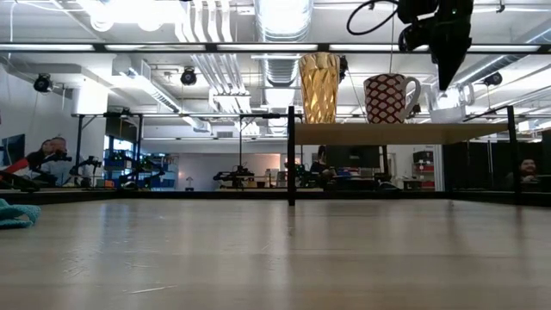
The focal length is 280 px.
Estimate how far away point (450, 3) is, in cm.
51.7
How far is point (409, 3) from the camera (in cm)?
57.3
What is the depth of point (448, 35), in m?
0.465
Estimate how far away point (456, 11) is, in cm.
51.2
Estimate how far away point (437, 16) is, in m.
0.532
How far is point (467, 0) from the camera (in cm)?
50.9
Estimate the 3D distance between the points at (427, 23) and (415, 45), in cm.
5.0
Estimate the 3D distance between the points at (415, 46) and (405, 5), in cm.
8.5
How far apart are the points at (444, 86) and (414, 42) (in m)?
0.106
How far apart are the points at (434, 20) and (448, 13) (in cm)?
2.4
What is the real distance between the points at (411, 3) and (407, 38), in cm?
7.8
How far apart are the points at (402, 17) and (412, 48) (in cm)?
7.4
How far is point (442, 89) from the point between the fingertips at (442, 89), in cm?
0.6
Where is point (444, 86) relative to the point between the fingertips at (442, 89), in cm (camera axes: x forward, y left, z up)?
-0.7, 0.1, 0.3
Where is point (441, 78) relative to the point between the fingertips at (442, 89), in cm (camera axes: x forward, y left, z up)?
-0.8, 0.8, 1.8
